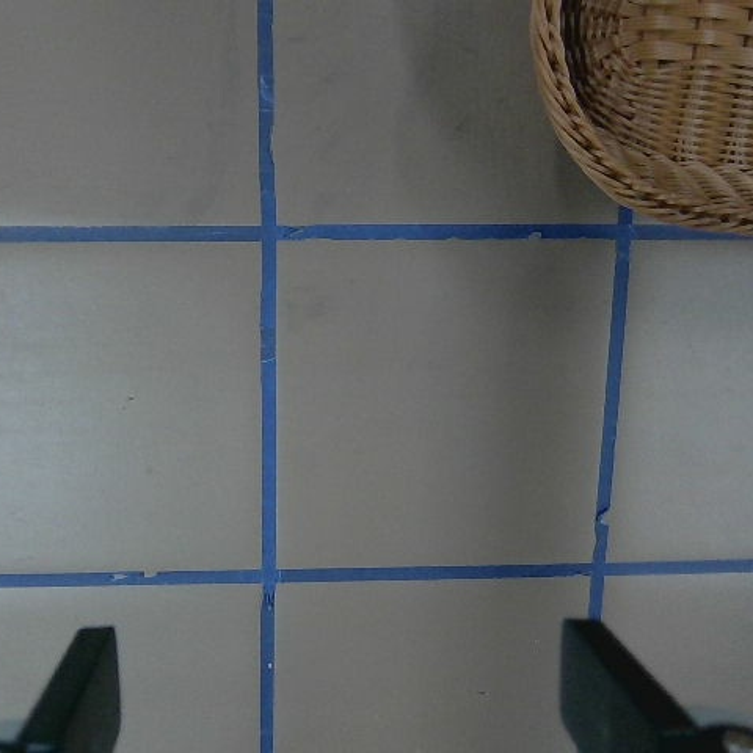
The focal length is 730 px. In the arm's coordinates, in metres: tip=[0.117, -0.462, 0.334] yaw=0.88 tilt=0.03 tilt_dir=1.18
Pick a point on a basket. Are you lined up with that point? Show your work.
Basket: pixel (659, 90)
Going straight down, the gripper lands at: (283, 411)
Offset right in the image ≈ 0.240 m
Offset up in the image ≈ 0.201 m
Image right, in the arm's axes = (cos(yaw), sin(yaw)) = (cos(0.88), sin(0.88)) = (0.637, 0.771)
Image up, in the arm's axes = (-sin(yaw), cos(yaw)) = (-0.771, 0.637)
Move = offset right * image right + offset up * image up = 0.240 * (0.637, 0.771) + 0.201 * (-0.771, 0.637) = (-0.002, 0.313) m
New position = tip + move = (0.117, -0.462) + (-0.002, 0.313) = (0.115, -0.149) m
Distance to move = sqrt((-0.002)^2 + 0.313^2) = 0.313 m
Lined up (within 0.02 m)? 0.313 >= 0.02, so no
